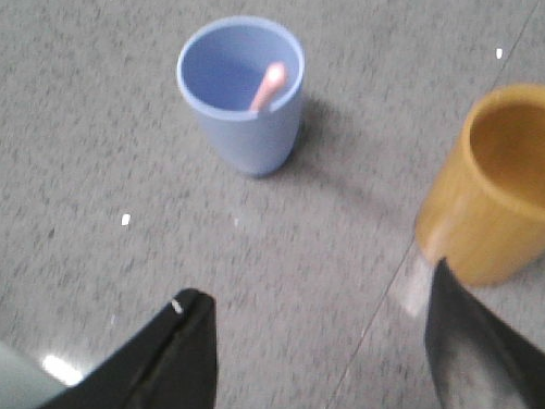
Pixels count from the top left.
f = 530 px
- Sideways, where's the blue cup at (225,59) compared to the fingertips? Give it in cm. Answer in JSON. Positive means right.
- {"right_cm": -6}
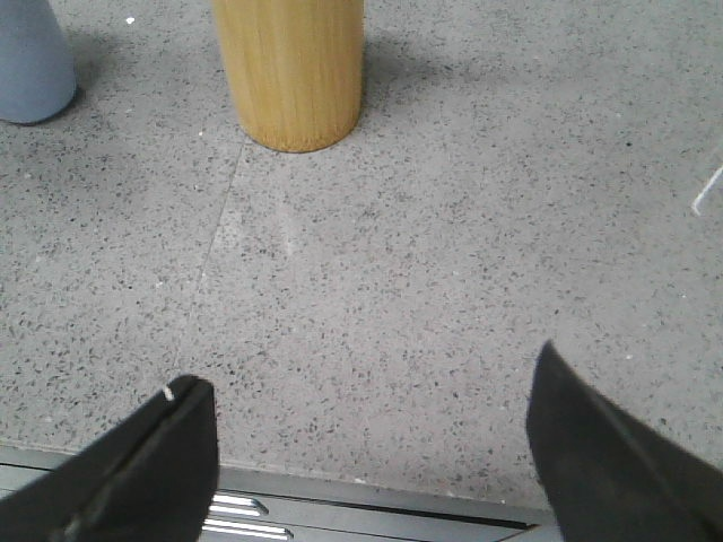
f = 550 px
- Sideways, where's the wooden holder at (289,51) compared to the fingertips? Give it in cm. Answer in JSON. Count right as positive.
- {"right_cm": -4}
